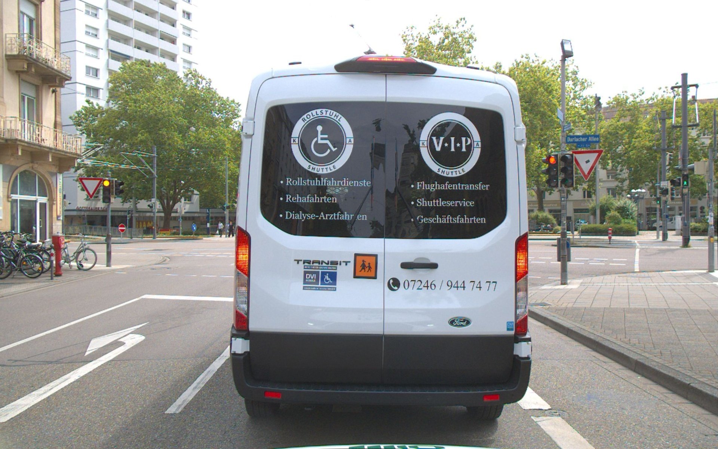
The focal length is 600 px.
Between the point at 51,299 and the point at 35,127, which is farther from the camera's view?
the point at 35,127

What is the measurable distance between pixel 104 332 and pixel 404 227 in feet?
22.2

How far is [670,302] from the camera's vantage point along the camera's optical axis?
10219 mm

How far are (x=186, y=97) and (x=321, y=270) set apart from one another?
262ft

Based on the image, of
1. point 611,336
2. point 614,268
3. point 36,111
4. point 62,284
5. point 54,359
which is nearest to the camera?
point 54,359

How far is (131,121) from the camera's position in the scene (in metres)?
76.6

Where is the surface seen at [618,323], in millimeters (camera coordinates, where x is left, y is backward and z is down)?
(-3552, -8458, 1373)

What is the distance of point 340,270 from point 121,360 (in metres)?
4.29

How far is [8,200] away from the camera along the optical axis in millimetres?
25600

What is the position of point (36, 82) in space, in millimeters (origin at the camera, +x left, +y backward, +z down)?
(15277, -28078, -6125)

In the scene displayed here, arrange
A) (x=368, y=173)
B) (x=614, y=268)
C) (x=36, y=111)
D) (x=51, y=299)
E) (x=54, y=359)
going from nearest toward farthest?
(x=368, y=173), (x=54, y=359), (x=51, y=299), (x=614, y=268), (x=36, y=111)

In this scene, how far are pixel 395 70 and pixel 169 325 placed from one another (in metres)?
6.82

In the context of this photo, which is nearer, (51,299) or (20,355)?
(20,355)

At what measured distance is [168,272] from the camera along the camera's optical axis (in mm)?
19496

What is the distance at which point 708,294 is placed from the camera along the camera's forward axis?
1133cm

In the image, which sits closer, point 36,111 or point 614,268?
point 614,268

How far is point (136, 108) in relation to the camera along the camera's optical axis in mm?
72180

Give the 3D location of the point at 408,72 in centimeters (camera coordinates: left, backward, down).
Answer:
(-28, -385, -90)

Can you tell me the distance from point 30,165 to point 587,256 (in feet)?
80.2

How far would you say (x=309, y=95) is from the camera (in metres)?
3.81

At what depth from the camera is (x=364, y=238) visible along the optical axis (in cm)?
379

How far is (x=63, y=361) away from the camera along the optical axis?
6954mm

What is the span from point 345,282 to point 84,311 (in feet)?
30.0
